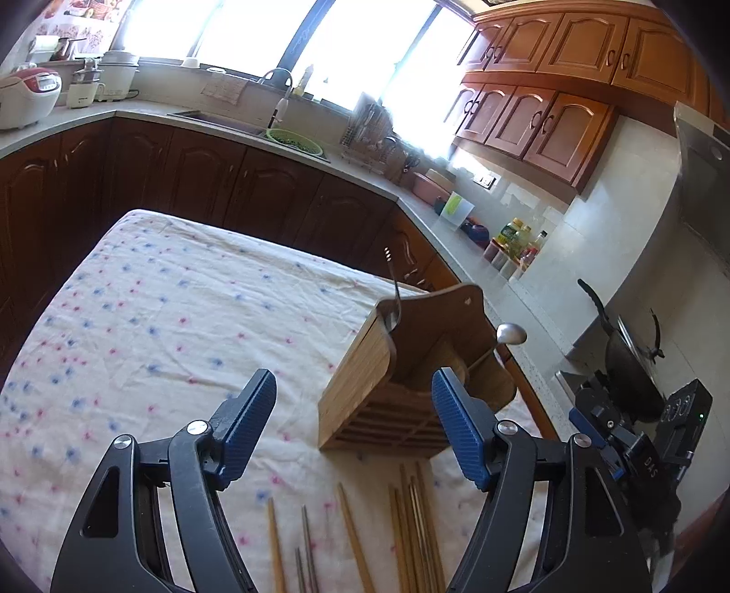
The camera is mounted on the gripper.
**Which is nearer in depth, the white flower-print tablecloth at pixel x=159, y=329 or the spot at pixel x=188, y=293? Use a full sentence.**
Between the white flower-print tablecloth at pixel x=159, y=329 and the spot at pixel x=188, y=293, the one more in the foreground is the white flower-print tablecloth at pixel x=159, y=329.

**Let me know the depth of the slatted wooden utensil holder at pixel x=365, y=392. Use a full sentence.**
Seen from the camera, the slatted wooden utensil holder at pixel x=365, y=392 lies at a depth of 193 millimeters.

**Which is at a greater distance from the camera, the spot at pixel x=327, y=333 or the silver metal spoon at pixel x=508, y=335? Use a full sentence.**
As for the spot at pixel x=327, y=333 and the silver metal spoon at pixel x=508, y=335, the farther away is the spot at pixel x=327, y=333.

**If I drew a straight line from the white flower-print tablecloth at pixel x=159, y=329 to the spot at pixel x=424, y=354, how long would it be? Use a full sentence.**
The real-world distance between the white flower-print tablecloth at pixel x=159, y=329 and the spot at pixel x=424, y=354 is approximately 273 millimeters.

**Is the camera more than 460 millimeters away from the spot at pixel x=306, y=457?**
No.

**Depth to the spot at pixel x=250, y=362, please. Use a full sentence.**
The z-distance from the camera to the spot at pixel x=250, y=362 is 282 millimeters.

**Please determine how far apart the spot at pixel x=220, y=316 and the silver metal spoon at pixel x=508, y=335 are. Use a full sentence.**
Going straight from the spot at pixel x=220, y=316 to the silver metal spoon at pixel x=508, y=335 covers 324 millimeters.

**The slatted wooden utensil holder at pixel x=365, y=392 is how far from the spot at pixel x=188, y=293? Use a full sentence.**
Between the spot at pixel x=188, y=293 and the slatted wooden utensil holder at pixel x=365, y=392, the distance is 253 millimeters.

